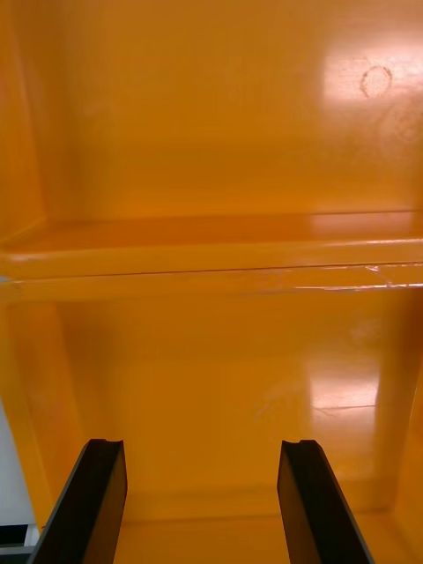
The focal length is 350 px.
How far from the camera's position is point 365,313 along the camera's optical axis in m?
0.282

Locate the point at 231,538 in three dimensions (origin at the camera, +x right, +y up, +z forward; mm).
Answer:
(27, -256, 342)

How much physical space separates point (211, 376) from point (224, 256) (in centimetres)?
13.8

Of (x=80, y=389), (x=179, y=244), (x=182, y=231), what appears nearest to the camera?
(x=179, y=244)

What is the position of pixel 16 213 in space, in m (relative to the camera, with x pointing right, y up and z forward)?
(-0.113, 0.041, 0.209)

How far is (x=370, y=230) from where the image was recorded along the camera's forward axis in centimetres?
21.3

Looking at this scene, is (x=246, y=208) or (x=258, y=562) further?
(x=258, y=562)

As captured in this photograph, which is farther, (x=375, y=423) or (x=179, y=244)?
(x=375, y=423)

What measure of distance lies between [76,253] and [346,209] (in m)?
0.190

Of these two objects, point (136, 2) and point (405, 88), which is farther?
point (405, 88)

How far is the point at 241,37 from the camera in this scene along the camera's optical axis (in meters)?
0.214

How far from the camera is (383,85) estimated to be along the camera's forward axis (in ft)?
0.743

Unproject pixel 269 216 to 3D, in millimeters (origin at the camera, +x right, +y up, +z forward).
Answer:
(47, 48, 253)

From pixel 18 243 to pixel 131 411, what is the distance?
178 millimetres

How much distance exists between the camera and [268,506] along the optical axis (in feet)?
1.148

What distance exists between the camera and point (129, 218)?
250 millimetres

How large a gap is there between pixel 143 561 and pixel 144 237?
0.312 meters

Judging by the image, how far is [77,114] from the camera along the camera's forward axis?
226 mm

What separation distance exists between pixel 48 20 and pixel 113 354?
0.232 metres

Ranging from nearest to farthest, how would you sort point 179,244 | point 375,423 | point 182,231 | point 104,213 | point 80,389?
point 179,244, point 182,231, point 104,213, point 80,389, point 375,423

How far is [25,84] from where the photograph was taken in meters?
0.218

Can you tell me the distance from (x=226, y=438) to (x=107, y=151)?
26.2 centimetres

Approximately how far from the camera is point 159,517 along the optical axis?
1.153 ft
